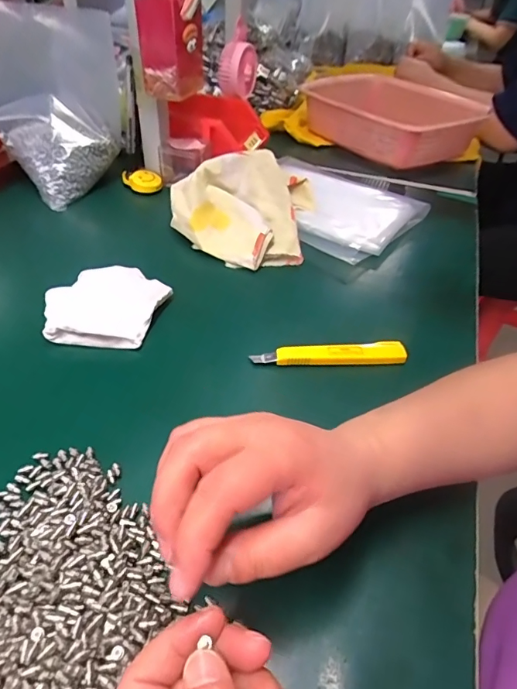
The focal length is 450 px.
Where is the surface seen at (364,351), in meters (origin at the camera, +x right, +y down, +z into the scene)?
(0.094, 0.006, 0.396)

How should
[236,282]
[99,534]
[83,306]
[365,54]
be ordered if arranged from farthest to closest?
1. [365,54]
2. [236,282]
3. [83,306]
4. [99,534]

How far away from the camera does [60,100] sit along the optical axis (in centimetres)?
57.0

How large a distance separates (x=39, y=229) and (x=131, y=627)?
0.545 meters

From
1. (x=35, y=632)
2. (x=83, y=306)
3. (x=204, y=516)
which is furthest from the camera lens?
(x=83, y=306)

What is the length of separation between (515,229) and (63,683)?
3.525ft

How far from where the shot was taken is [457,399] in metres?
0.310

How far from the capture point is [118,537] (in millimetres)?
269

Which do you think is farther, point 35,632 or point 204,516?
point 35,632

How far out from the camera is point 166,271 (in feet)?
1.863

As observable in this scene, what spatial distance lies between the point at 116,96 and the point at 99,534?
1.762 ft

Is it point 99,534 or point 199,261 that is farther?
point 199,261

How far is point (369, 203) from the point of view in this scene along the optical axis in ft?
1.924

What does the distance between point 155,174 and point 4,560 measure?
0.524 meters

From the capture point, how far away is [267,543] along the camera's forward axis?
204 mm

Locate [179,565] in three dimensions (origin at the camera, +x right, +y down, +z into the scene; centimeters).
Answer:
(-3.2, 8.9, 18.1)

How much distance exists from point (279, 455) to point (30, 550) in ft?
0.571

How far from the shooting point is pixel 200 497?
0.188 m

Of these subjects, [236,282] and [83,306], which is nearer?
[83,306]

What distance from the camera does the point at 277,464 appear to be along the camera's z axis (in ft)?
0.656

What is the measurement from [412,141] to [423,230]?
197mm

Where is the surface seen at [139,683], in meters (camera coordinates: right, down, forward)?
(-0.047, 0.135, 0.179)

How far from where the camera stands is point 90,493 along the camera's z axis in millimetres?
292
